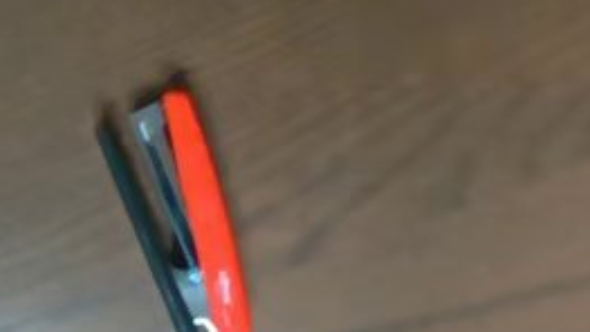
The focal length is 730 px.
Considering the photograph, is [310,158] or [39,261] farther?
[310,158]

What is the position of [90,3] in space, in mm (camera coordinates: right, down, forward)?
(-83, -66, 291)

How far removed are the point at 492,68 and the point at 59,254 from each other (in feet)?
0.66

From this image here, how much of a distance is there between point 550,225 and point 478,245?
0.03 meters

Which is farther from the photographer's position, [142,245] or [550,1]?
[550,1]

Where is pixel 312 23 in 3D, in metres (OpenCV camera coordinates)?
(0.007, -0.060, 0.311)

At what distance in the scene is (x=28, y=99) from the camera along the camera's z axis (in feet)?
0.94

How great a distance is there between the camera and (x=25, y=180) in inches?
11.27

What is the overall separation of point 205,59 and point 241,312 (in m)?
0.11

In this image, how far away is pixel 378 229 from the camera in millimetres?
320

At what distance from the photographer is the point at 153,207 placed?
0.977ft

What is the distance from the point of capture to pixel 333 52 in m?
0.31

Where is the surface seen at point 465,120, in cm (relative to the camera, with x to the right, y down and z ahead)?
(7.2, -2.0, 32.7)

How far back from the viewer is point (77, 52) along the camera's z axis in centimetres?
29.0

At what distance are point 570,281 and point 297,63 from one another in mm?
156

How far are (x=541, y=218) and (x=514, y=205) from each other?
0.01 meters

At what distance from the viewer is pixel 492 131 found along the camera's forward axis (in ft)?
1.08

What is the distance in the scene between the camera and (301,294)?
1.027 feet

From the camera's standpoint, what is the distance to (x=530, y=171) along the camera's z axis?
33.4cm

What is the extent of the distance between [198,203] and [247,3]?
0.282 feet
